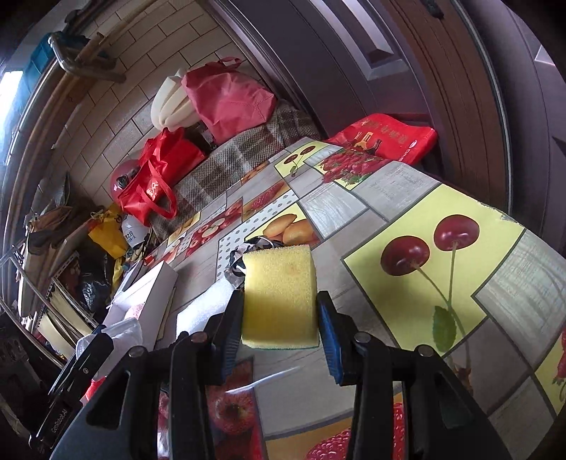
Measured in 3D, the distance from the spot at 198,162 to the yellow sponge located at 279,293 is 75.8cm.
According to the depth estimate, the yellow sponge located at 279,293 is 11.2cm from the camera.
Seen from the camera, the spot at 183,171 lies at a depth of 71.7cm.
